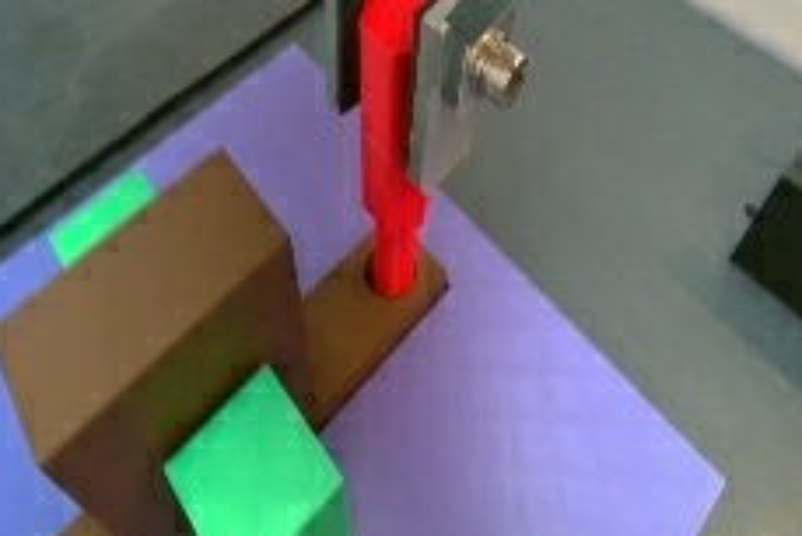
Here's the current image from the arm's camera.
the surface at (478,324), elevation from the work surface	54 millimetres.
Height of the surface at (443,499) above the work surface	54 millimetres.
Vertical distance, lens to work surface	232 millimetres.
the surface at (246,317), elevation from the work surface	123 millimetres.
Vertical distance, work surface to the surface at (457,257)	54 millimetres.
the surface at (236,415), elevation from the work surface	109 millimetres.
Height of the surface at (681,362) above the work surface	0 millimetres.
